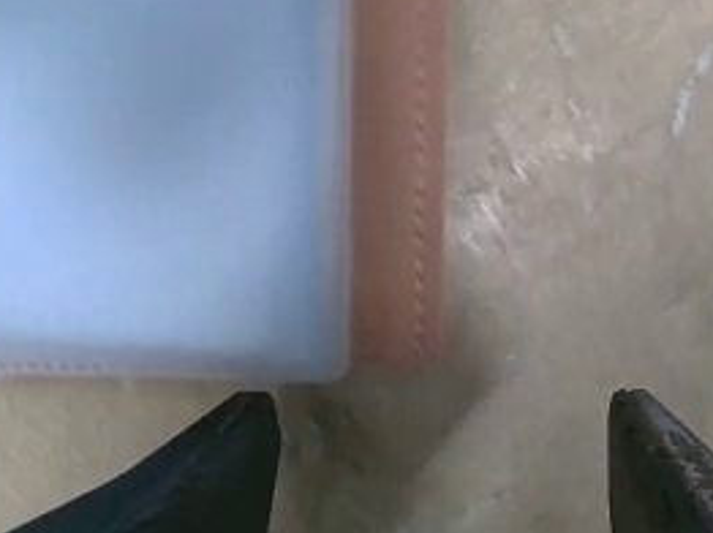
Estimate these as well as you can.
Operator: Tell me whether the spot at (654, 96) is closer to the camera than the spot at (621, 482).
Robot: no
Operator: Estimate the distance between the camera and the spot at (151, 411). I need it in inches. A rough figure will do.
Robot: 6
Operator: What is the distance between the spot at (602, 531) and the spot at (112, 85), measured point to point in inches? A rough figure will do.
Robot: 4
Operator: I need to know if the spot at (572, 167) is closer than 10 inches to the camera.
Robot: yes
